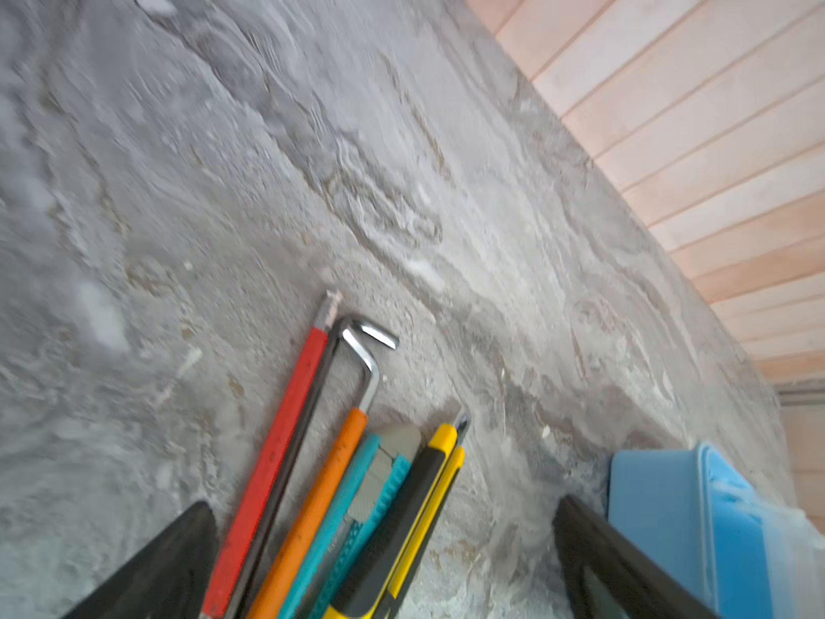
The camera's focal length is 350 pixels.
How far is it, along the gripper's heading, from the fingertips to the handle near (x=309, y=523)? 4.8 cm
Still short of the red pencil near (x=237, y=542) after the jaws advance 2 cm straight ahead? yes
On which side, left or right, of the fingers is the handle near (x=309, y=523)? left
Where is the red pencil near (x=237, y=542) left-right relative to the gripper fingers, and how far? left 6.5 cm
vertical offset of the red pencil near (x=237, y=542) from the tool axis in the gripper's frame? down 6.6 cm
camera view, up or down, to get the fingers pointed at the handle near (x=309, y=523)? down
